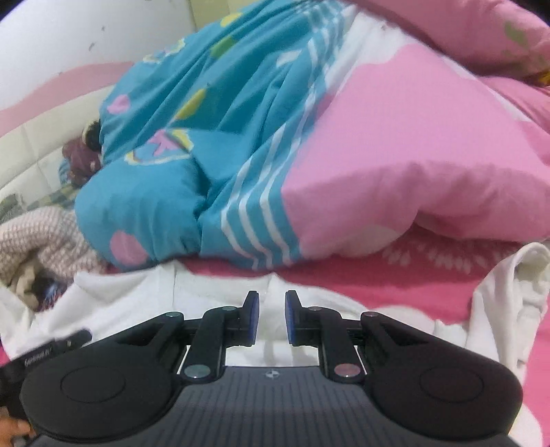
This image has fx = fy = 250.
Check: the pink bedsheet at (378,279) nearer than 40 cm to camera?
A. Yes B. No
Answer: A
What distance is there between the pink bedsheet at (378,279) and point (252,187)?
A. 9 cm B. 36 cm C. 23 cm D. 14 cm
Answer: D
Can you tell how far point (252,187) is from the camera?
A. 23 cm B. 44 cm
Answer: A
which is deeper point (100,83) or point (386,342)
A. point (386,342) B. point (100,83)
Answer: B
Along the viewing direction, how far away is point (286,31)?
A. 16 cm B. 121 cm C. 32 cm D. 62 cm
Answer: C
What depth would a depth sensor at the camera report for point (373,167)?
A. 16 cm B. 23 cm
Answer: A
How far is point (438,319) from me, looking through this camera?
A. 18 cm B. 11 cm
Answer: A
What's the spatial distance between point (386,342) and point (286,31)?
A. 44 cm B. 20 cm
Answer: A
